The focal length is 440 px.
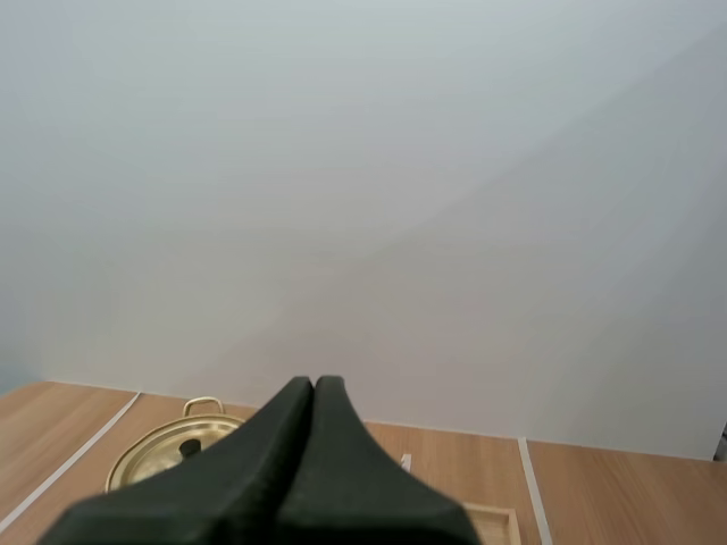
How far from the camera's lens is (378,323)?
61.3 cm

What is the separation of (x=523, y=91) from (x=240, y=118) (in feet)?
1.083

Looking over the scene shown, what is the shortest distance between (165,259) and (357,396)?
13.59 inches

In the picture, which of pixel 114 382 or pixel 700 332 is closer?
pixel 700 332

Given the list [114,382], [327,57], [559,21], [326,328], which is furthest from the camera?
[114,382]

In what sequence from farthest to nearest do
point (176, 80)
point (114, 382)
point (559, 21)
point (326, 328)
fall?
1. point (114, 382)
2. point (326, 328)
3. point (176, 80)
4. point (559, 21)

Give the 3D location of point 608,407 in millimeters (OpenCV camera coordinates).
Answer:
(334, 180, 603)

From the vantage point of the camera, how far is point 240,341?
2.173ft

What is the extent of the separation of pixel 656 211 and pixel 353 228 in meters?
0.355

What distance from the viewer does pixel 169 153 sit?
22.31 inches

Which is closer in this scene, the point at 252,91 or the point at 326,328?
the point at 252,91

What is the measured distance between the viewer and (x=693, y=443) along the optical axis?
60.2cm

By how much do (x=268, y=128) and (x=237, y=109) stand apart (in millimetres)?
43

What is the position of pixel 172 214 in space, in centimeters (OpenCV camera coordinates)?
(-26.6, -8.6, 60.0)

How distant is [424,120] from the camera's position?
50.4 cm

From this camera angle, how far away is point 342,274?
595mm

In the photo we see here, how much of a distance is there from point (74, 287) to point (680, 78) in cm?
83.7

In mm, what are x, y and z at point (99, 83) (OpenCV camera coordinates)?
(-335, -243, 546)

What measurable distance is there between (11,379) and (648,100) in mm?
1045

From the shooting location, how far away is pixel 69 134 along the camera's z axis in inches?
22.75

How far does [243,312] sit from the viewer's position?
2.109ft

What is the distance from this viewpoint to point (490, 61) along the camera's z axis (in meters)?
0.470

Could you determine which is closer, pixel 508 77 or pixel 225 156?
pixel 508 77
